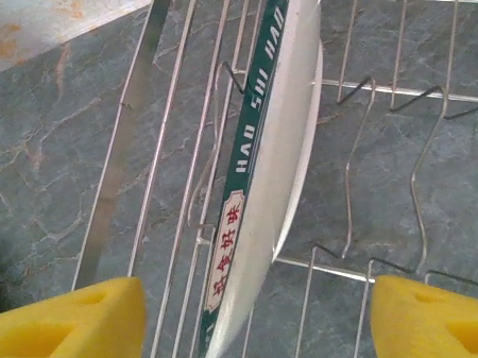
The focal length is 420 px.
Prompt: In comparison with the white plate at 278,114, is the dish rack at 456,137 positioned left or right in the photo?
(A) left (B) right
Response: (B) right

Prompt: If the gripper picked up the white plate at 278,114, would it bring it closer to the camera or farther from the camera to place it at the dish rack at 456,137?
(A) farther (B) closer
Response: (A) farther

